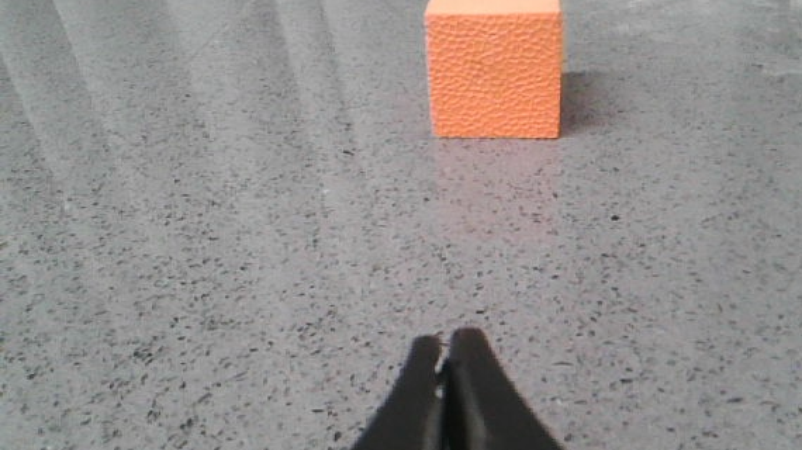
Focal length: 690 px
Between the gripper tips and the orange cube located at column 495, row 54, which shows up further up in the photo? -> the orange cube located at column 495, row 54
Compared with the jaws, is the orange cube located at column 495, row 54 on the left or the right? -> right
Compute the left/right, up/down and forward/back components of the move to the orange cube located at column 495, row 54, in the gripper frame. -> 0.017 metres to the right, 0.023 metres up and 0.207 metres forward
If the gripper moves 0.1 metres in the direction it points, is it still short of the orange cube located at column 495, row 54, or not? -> yes
